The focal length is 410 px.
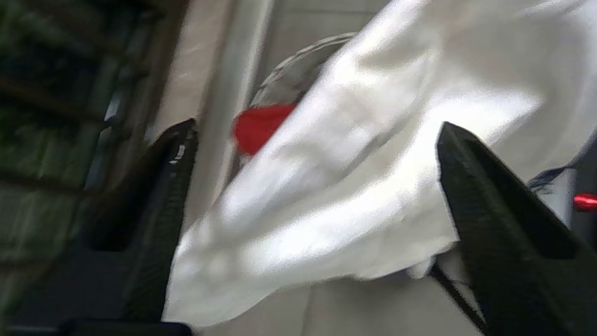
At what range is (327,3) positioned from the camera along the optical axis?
3.562ft

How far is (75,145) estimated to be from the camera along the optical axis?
70.0 cm

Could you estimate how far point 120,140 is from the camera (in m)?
0.779

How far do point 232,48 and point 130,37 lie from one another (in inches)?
9.10

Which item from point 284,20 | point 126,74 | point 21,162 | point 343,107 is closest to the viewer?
point 343,107

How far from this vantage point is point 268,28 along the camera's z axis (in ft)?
3.546

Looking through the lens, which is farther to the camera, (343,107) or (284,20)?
(284,20)

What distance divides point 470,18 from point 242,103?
91.2 centimetres

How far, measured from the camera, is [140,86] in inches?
31.58

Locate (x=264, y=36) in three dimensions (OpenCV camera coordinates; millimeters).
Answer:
(-90, -344, 1060)

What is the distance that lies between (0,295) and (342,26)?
0.914m

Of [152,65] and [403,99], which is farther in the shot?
[152,65]

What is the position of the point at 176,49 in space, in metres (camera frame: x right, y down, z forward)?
(-0.258, -0.252, 0.852)

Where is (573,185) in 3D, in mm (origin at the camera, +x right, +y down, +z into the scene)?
(411, 25, 631)

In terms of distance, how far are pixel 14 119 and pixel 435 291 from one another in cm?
83.8

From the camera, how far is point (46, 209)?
2.185ft

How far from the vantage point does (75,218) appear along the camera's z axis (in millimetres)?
723

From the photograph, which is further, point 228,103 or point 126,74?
point 228,103

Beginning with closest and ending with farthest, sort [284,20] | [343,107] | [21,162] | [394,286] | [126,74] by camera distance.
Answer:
[343,107] → [21,162] → [126,74] → [394,286] → [284,20]

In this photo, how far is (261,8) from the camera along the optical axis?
3.392 feet

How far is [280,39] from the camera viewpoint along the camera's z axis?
3.625 feet

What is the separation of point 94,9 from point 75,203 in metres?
0.343

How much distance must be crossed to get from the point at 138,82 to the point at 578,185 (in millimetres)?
784
